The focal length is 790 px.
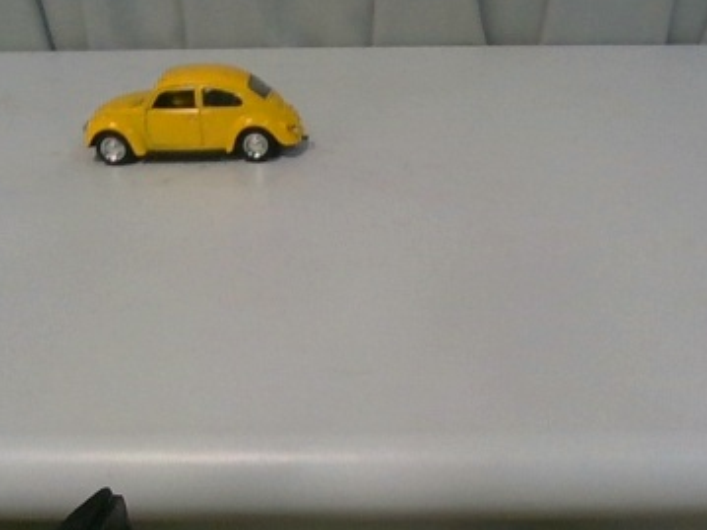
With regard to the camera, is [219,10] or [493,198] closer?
[493,198]

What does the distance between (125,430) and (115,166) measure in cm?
23.6

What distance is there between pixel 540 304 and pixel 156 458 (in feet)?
0.530

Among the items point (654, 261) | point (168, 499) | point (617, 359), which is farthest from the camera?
point (654, 261)

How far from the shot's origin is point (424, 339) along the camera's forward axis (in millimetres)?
289

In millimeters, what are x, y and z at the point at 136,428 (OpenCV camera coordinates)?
(-70, 53, 248)

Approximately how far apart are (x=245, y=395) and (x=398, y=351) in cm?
5.8

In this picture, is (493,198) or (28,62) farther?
(28,62)

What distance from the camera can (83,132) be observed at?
0.487m

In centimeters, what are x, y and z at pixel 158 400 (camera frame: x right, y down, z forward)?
(-6.5, 4.6, 25.9)

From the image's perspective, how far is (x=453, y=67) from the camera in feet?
1.923

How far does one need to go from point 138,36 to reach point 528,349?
18.29 inches

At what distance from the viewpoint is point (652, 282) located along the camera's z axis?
1.069 feet

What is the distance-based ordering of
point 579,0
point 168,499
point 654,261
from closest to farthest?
point 168,499, point 654,261, point 579,0

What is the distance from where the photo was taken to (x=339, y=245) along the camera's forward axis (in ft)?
1.194

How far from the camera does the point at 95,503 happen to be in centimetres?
9.1

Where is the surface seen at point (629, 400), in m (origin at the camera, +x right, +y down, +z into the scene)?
(0.090, 0.045, 0.255)

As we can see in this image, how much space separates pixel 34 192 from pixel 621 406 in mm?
320

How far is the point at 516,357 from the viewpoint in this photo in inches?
10.94

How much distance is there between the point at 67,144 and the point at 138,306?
0.199 meters

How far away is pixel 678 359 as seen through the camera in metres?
0.277

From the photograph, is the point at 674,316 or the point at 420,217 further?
the point at 420,217

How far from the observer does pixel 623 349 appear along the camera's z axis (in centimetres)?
28.2
